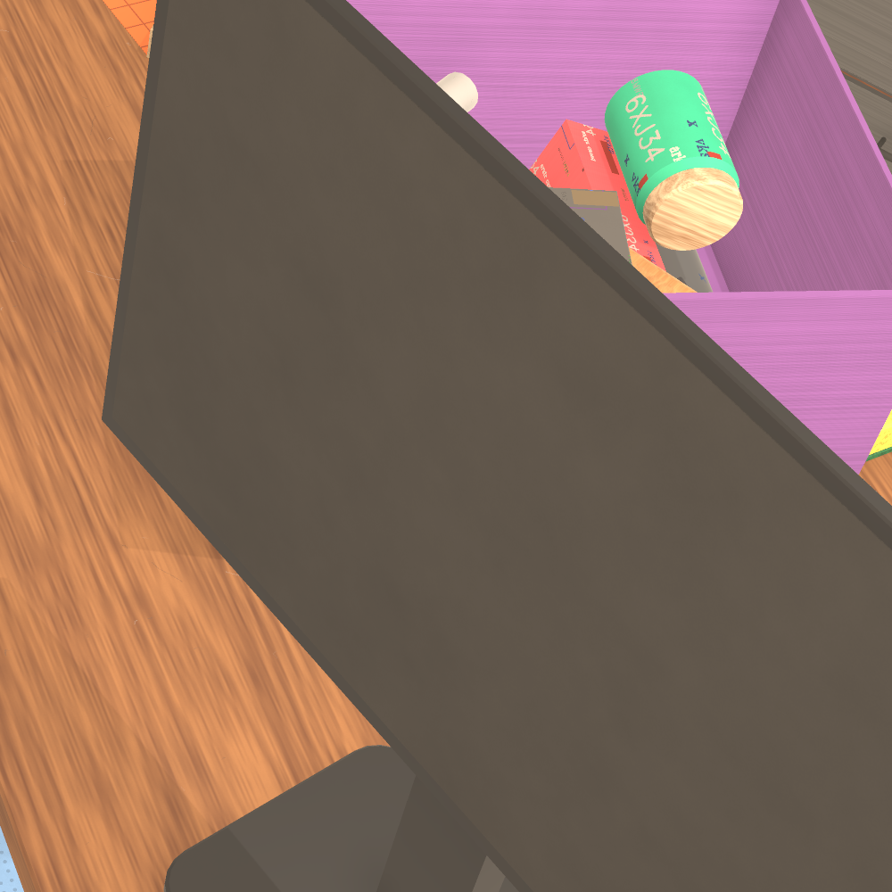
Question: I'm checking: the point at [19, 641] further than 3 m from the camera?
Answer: no

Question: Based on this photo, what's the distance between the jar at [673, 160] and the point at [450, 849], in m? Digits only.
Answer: 0.49

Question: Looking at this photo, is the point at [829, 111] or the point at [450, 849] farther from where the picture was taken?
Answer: point at [829, 111]

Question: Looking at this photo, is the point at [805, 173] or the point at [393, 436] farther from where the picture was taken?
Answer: point at [805, 173]

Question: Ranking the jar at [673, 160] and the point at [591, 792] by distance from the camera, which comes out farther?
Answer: jar at [673, 160]

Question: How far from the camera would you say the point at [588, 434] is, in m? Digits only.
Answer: 0.91

